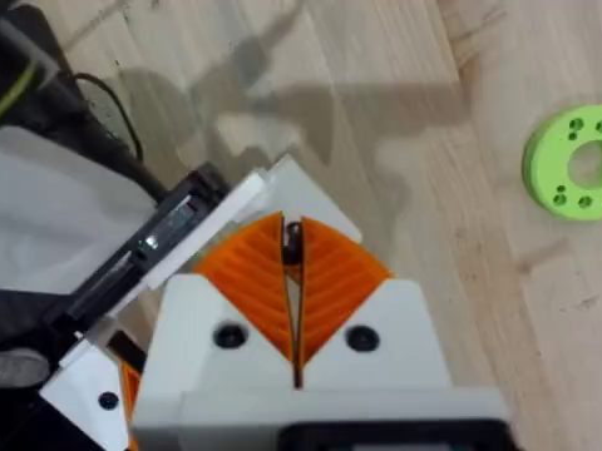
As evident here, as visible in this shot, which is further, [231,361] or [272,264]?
[272,264]

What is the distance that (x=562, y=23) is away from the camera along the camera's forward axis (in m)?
0.344

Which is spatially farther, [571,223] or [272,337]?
[571,223]

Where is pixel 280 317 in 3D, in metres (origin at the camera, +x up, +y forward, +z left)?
(-0.030, 0.149, 0.007)

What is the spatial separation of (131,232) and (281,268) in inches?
3.03

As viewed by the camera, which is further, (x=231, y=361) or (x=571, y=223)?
(x=571, y=223)

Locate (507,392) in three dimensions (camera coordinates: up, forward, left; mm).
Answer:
(-151, 423, -186)

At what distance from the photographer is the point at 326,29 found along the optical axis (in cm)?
35.0

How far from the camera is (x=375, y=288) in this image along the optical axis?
15.9 centimetres

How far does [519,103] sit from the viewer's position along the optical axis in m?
0.360

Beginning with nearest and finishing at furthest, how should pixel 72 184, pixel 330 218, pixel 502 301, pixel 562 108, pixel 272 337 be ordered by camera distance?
pixel 272 337 → pixel 72 184 → pixel 330 218 → pixel 562 108 → pixel 502 301

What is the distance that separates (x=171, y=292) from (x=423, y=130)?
275 millimetres

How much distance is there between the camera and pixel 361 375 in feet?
0.404

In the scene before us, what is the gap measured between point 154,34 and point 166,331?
0.294 m

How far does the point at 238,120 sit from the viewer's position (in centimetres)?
36.9

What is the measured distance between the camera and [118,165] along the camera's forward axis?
214 mm

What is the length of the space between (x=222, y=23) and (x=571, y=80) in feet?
0.885

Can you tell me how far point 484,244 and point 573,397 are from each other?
16.9 centimetres

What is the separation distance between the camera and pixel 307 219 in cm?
18.4

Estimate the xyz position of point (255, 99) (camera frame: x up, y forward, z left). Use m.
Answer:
(0.101, 0.364, 0.037)

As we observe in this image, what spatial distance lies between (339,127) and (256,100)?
0.069m

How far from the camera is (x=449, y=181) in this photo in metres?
0.376

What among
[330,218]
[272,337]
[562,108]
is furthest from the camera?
[562,108]
